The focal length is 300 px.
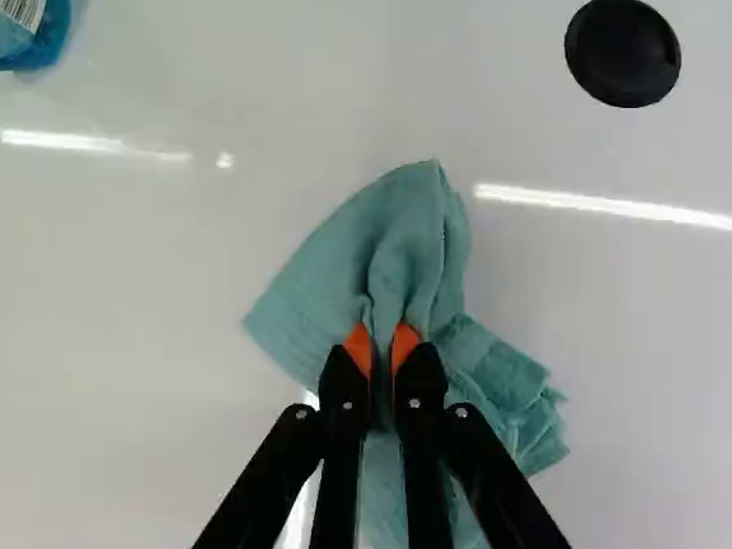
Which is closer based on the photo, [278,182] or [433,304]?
[433,304]

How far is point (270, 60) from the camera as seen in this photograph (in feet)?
0.720

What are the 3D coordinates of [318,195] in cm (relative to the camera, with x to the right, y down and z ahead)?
(-3.3, -5.6, 21.6)

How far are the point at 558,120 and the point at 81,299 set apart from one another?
0.349 metres

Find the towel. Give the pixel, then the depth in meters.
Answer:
[404, 238], 0.160 meters

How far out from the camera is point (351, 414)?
0.120m

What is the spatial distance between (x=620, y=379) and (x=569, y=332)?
4.8 centimetres

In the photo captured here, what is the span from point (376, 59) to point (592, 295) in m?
0.229

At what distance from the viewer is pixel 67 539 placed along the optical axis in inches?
7.51

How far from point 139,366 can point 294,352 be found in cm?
10.5

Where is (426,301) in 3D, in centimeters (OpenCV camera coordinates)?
(3.2, 1.4, 15.6)

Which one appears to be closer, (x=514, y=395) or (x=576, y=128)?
(x=514, y=395)

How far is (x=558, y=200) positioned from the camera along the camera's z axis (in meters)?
0.210

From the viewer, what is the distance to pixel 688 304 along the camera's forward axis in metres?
0.200

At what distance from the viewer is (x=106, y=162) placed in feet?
0.694

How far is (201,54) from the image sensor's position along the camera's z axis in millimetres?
216

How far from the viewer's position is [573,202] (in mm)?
210

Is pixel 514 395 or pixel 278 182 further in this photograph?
pixel 278 182

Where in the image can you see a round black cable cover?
(622, 50)
